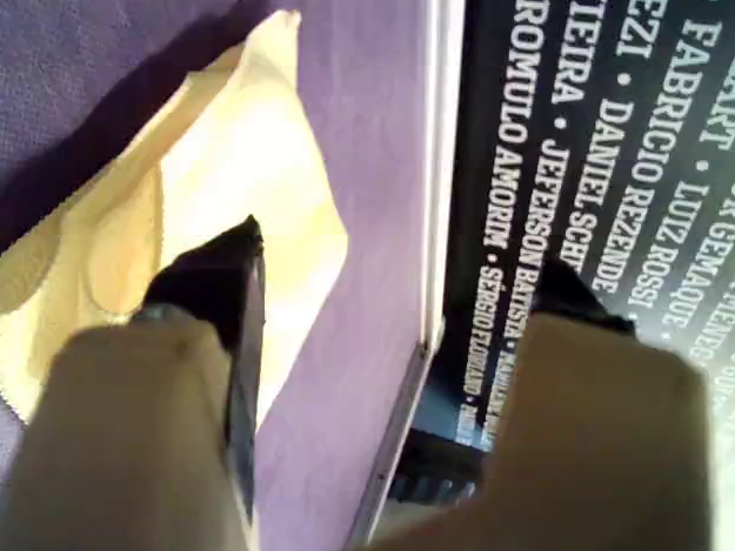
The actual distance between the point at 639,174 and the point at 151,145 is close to 556 millimetres.
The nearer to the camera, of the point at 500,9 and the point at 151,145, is the point at 151,145.
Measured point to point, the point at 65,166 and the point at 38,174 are 9 millimetres apart.
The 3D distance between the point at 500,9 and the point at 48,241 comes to 489 millimetres.
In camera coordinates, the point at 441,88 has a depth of 539 millimetres.
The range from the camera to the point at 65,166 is 152 millimetres.
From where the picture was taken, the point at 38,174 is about 144 millimetres away.
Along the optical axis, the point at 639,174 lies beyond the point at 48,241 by 473 millimetres.
